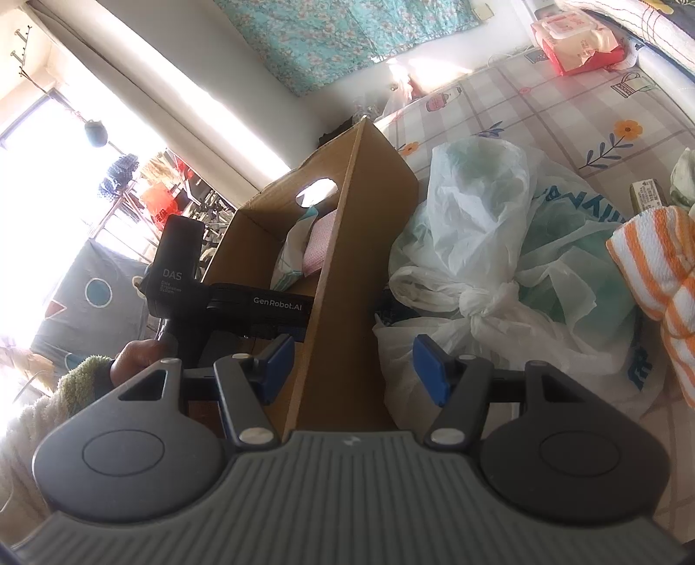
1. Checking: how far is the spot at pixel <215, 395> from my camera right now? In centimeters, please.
8.3
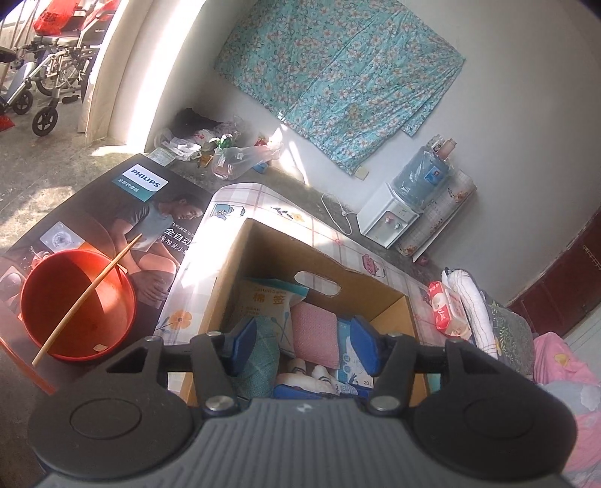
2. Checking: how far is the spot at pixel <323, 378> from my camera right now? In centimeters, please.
34.3
